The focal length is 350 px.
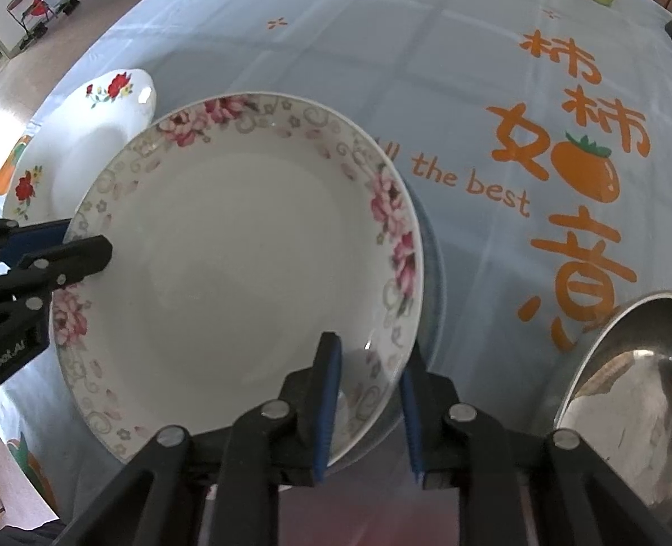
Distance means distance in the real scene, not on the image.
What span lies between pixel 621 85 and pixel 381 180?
0.911 ft

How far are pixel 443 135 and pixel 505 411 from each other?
15.9 cm

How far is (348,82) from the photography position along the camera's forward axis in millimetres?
209

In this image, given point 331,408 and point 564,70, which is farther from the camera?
point 564,70

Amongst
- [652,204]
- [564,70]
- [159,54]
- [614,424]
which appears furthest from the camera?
[159,54]

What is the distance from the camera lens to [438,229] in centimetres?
17.3

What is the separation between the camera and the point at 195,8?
27.5 centimetres

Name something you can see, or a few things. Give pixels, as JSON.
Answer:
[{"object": "steel bowl", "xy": [652, 404]}]

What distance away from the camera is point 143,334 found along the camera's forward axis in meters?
0.149

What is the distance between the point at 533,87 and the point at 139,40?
0.392 metres

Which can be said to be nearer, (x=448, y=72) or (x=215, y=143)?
(x=215, y=143)

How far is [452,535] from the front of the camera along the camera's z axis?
0.127 m

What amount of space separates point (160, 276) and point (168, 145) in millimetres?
67

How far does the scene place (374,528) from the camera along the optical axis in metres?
0.133

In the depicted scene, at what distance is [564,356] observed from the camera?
0.478 ft

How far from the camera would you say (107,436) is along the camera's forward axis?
117mm

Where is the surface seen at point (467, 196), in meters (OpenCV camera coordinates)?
(0.072, -0.042, 0.176)

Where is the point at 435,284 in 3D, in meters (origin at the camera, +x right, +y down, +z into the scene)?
(0.047, 0.006, 0.159)
